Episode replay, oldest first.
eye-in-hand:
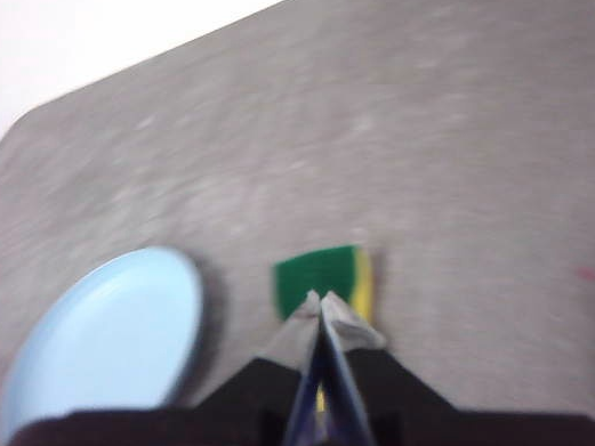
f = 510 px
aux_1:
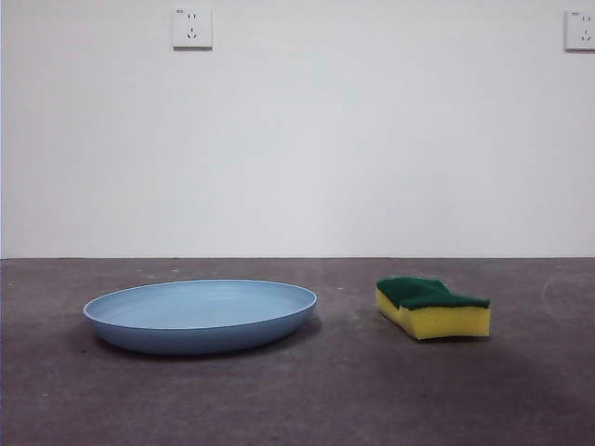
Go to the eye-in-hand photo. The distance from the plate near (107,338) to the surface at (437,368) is 0.301 m.
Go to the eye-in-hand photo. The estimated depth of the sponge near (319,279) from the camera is 0.347 m.
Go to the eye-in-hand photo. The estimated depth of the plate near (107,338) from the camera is 0.471 m.
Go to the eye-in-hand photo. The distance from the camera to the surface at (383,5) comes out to 0.607 m.
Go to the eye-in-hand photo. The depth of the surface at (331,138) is 0.497 m.
